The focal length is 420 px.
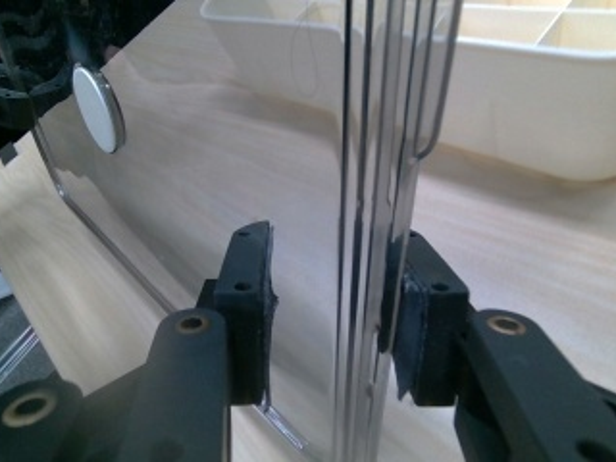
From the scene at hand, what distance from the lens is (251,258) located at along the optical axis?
0.286 feet

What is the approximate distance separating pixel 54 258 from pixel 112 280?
8.1 centimetres

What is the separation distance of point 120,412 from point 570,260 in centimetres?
19.1

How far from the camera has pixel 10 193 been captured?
1.417 ft

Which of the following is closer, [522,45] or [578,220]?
[522,45]

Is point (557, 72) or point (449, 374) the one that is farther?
point (557, 72)

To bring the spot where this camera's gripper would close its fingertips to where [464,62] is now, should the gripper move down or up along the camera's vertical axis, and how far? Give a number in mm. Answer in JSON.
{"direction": "up", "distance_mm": 79}

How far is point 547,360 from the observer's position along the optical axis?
63 millimetres

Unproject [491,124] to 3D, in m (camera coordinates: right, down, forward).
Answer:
(0.088, -0.051, 0.204)

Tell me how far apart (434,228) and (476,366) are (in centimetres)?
15.8

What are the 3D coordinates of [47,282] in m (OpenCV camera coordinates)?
(-0.204, 0.040, 0.316)

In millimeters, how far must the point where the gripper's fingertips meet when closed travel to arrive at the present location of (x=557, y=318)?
121

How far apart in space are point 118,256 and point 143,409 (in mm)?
273

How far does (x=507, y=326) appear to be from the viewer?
73mm

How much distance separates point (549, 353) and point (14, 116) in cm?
31.0

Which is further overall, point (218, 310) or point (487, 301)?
point (487, 301)

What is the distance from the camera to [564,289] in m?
0.181

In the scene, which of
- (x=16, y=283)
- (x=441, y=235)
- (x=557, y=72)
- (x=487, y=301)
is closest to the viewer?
(x=557, y=72)

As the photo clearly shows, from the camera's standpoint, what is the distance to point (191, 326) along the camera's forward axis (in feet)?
0.232

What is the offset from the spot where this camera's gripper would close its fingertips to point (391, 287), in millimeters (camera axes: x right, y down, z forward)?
(14, 5, -26)

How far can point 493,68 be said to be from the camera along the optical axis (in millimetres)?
176

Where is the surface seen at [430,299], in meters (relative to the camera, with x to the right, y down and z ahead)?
(0.022, 0.012, 0.076)

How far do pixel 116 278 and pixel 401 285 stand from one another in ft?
0.843

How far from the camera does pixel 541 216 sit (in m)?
0.204

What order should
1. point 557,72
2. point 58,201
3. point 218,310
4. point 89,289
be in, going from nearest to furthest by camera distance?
1. point 218,310
2. point 557,72
3. point 89,289
4. point 58,201

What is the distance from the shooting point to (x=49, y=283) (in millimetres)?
314

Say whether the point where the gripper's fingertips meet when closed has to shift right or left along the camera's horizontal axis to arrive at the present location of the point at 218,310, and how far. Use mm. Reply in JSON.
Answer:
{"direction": "left", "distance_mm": 19}
